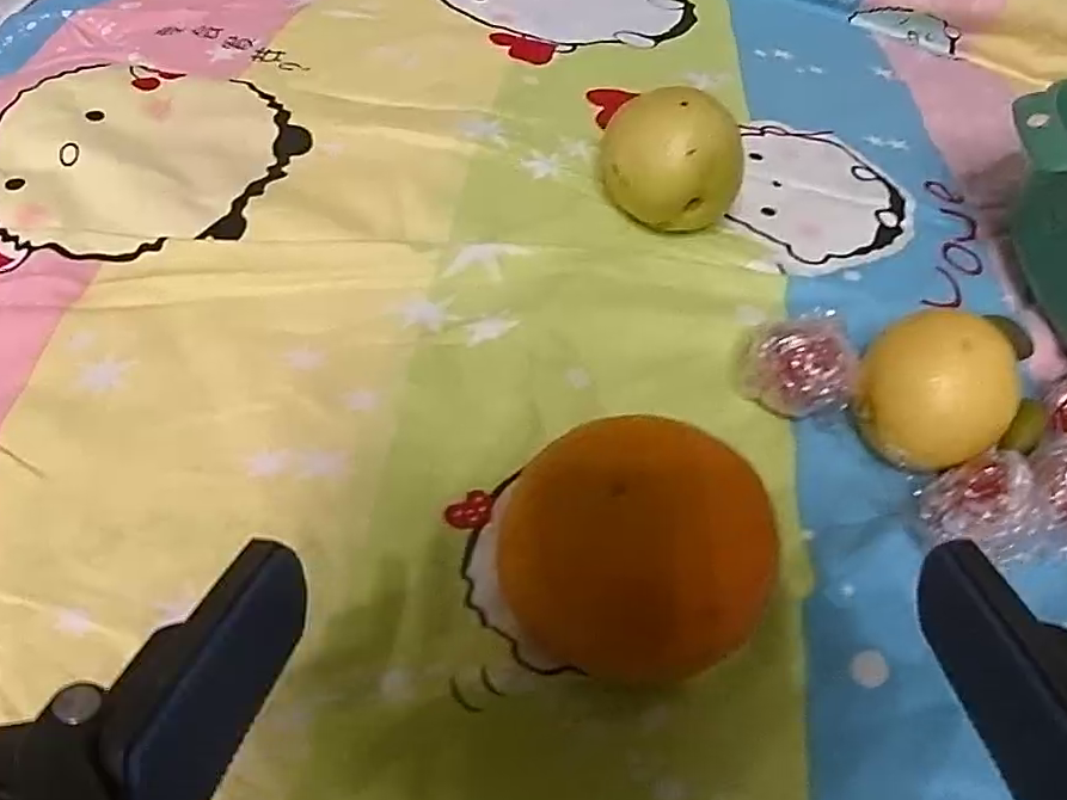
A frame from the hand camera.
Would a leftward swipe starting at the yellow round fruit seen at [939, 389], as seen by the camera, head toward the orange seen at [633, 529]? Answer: yes
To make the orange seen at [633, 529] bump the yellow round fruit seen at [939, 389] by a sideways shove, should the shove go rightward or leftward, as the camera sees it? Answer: rightward
